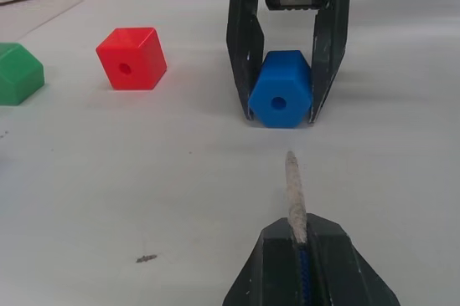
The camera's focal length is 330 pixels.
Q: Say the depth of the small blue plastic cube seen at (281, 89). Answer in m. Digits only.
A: 0.16
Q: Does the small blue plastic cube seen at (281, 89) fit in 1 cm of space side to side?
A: no
